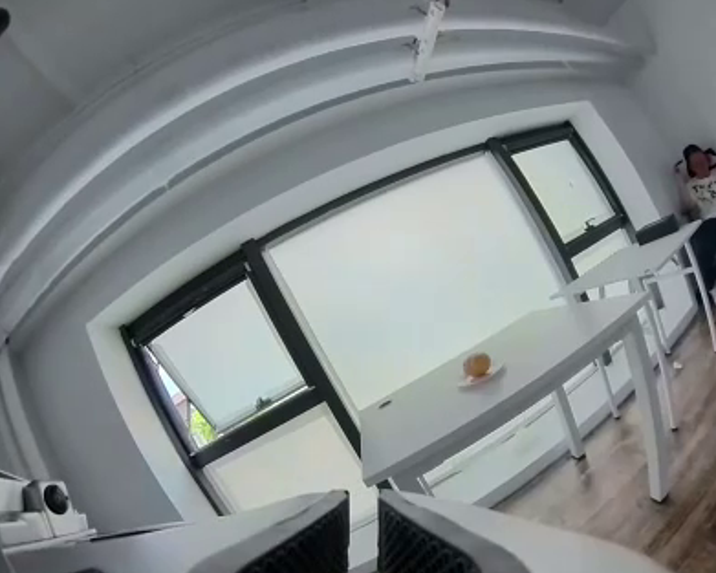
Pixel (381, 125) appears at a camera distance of 129.7 cm.
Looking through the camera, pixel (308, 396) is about 119.1 cm away.
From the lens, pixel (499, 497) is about 99.7 cm away.
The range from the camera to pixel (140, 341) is 114.2 cm.
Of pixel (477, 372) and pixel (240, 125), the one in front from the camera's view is pixel (477, 372).
